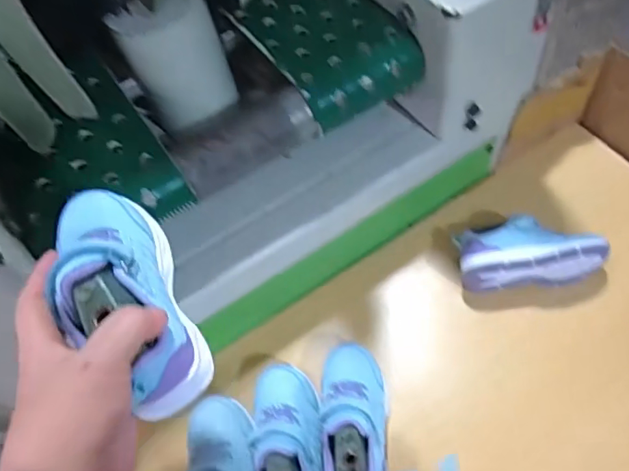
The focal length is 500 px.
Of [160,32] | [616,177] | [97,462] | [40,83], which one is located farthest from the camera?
[616,177]

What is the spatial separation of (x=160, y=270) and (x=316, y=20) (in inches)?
13.62

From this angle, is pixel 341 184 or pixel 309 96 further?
pixel 341 184

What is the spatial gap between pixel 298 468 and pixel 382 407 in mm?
113

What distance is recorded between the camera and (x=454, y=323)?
622mm

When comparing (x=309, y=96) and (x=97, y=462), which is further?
(x=309, y=96)

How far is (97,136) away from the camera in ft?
1.708

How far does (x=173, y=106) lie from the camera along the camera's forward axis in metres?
0.590

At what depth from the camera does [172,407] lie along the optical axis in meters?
0.323

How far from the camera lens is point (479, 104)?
1.927 feet

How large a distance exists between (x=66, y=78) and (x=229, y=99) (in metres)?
0.187

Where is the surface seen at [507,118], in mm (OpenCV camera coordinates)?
(253, -152, 650)

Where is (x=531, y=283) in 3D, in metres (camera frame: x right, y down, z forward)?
(0.278, 0.061, 0.619)

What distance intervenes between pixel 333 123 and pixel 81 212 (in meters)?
0.262

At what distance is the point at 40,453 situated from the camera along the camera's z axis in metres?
0.247

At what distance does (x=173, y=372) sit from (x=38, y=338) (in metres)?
0.077

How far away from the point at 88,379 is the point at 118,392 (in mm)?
16

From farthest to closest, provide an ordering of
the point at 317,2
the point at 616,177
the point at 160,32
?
the point at 616,177
the point at 317,2
the point at 160,32

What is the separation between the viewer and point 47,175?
0.503 metres

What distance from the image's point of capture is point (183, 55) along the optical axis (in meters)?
0.558

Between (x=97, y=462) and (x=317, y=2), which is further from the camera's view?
(x=317, y=2)

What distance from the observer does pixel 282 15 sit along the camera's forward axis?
1.933 ft

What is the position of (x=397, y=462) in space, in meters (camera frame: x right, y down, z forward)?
(0.093, 0.253, 0.538)
